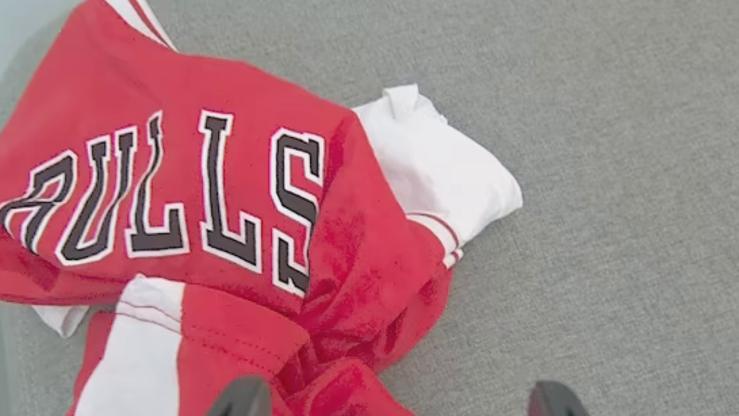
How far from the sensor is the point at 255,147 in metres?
0.241

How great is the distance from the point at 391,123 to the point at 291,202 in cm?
9.0

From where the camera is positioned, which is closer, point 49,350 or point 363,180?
point 363,180

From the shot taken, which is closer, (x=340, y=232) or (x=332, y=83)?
(x=340, y=232)

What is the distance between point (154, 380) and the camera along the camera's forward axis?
0.601ft

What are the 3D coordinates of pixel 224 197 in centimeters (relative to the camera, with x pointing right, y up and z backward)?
(-4.9, 0.3, -23.0)

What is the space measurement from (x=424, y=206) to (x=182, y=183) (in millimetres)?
96

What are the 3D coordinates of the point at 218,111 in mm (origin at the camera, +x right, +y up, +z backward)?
(-54, 33, -249)

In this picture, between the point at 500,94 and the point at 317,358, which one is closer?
the point at 317,358

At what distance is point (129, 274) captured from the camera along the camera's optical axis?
22.4 cm

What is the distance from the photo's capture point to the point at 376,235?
22.7cm

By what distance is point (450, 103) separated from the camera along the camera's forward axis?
0.352m

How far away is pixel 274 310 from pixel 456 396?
3.91 inches

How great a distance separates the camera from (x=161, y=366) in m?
0.185

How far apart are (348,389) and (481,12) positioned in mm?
249

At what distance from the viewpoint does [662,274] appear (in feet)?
0.942

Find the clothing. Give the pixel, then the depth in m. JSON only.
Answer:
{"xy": [192, 224], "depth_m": 0.225}

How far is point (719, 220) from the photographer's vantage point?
11.76 inches
